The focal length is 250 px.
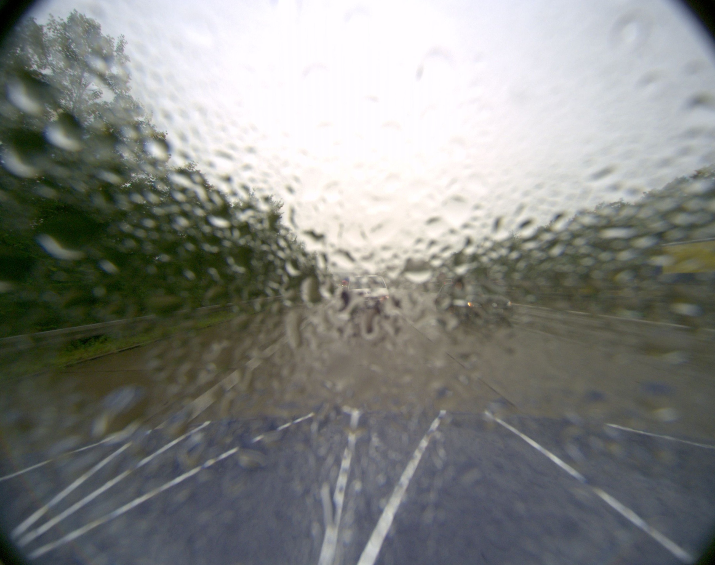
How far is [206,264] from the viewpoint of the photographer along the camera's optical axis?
15946mm

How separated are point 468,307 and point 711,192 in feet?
132

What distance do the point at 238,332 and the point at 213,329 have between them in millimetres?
1457

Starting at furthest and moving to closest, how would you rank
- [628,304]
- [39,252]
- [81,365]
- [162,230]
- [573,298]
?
[162,230] > [573,298] > [628,304] > [39,252] > [81,365]

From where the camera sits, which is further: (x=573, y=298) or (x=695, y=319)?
(x=573, y=298)

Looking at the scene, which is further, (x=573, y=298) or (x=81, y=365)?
(x=573, y=298)

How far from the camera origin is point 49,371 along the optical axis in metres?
5.07

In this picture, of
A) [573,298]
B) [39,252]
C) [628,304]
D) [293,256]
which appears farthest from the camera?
[293,256]

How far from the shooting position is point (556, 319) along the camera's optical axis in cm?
1004

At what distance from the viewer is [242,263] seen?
66.7 feet

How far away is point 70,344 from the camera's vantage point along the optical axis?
5.61m

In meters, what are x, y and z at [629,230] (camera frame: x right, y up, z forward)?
(38.59, 7.76, 35.82)

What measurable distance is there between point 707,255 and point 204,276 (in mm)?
32953

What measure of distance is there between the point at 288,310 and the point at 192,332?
7.67 metres

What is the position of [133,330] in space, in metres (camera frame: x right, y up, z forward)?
(-6.48, -1.28, 7.22)

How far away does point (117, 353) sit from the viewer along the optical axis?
616cm

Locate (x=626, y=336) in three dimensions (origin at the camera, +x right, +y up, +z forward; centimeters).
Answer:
(753, -142, 706)

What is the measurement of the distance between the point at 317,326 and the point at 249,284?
15.6 metres

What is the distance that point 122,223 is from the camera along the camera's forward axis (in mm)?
10551

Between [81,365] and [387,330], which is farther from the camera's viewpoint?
[387,330]

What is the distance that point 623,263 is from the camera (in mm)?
33573

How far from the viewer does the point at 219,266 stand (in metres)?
17.8

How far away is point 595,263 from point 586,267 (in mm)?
1184
